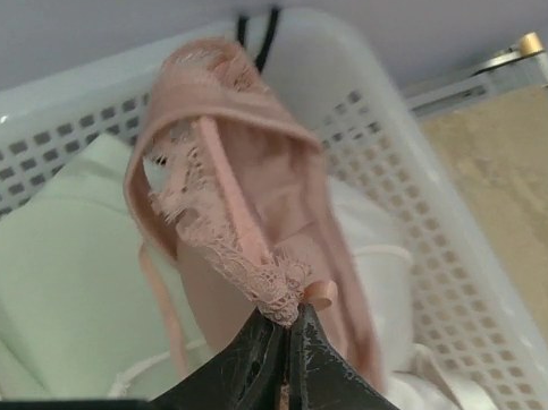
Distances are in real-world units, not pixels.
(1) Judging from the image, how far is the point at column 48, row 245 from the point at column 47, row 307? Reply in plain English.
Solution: The straight-line distance between the point at column 48, row 245 and the point at column 47, row 307 is 0.030 meters.
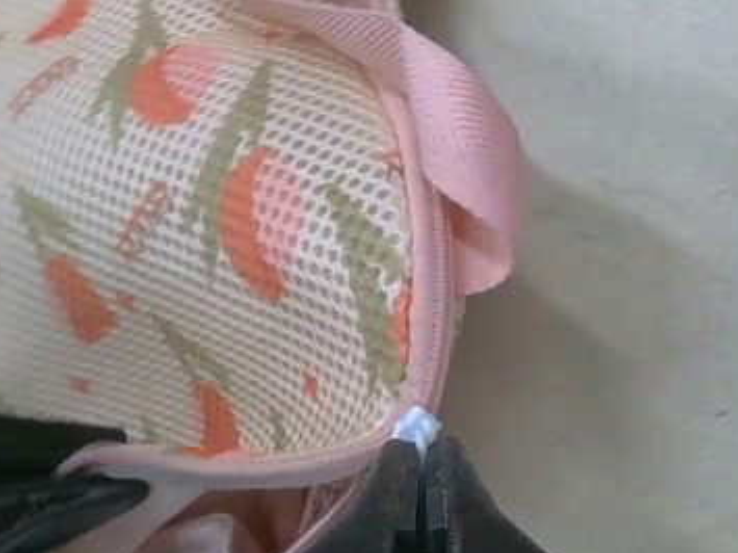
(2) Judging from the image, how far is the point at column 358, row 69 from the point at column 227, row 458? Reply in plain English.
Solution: The straight-line distance between the point at column 358, row 69 and the point at column 227, row 458 is 0.085 meters.
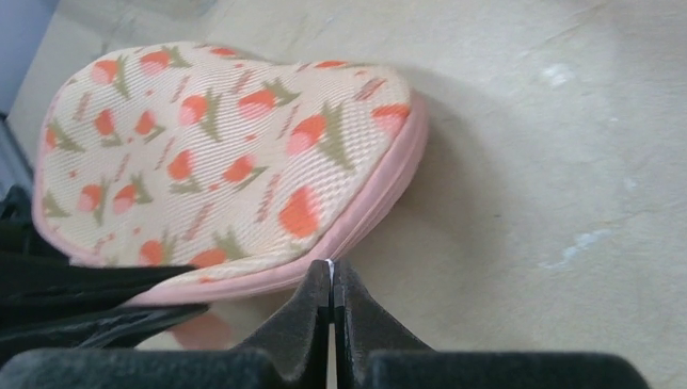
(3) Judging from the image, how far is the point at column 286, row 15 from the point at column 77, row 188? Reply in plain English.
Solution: The straight-line distance between the point at column 286, row 15 and the point at column 77, row 188 is 0.178 meters.
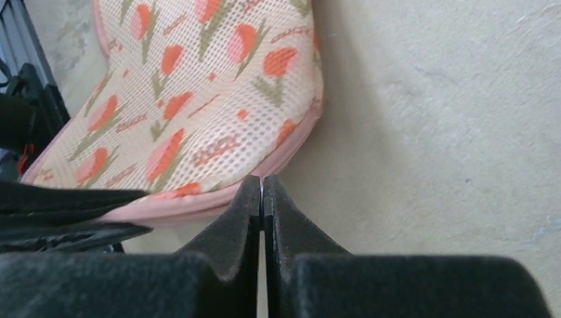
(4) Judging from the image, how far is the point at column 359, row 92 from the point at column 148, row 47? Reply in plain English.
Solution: The straight-line distance between the point at column 359, row 92 and the point at column 148, row 47 is 0.157 meters.
